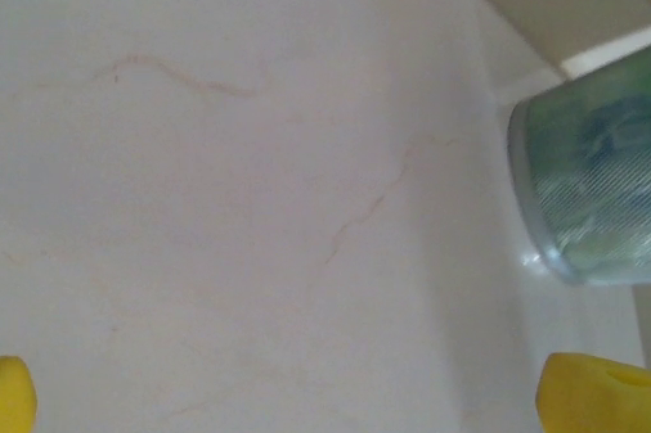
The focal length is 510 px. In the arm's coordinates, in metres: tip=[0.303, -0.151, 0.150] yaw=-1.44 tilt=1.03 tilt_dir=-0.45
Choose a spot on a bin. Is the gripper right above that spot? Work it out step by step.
Bin: at (602, 194)
Where the gripper would land: (44, 382)
Error right in the picture ≈ 0.418 m
Error up in the picture ≈ 0.147 m
Picture right, in the arm's axes = (cos(yaw), sin(yaw)) = (cos(-1.44), sin(-1.44)) = (0.130, -0.991)
Picture up, in the arm's axes = (-sin(yaw), cos(yaw)) = (0.991, 0.130)
Move = error right × picture right + error up × picture up = 0.418 × (0.130, -0.991) + 0.147 × (0.991, 0.130) = (0.200, -0.395) m
Target = tip + move = (0.303, -0.151) + (0.200, -0.395) = (0.503, -0.546) m
Length of the move = √(0.200² + (-0.395)²) = 0.443 m
Lined up (within 0.02 m)? 0.443 ≥ 0.02, so no
